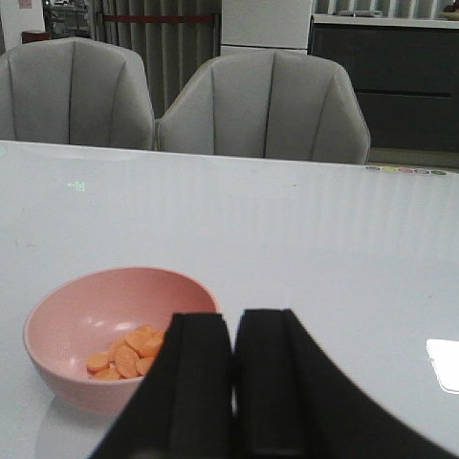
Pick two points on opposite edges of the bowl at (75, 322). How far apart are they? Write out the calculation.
Real size ≈ 13.2 cm
Opposite edges: (49, 388), (164, 268)
Size in pixels = √((164 − 49)² + (388 − 268)²) = 166 px
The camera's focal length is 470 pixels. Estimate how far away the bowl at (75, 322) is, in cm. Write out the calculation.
Distance from the camera = focal length × real size / size in pixels = 470 × 13.2 / 166 = 37.4 cm
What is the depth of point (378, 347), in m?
0.412
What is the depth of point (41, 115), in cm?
119.1
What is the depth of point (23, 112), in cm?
117.8
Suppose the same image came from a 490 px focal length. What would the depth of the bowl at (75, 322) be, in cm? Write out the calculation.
Distance from the camera = focal length × real size / size in pixels = 490 × 13.2 / 166 = 39.0 cm
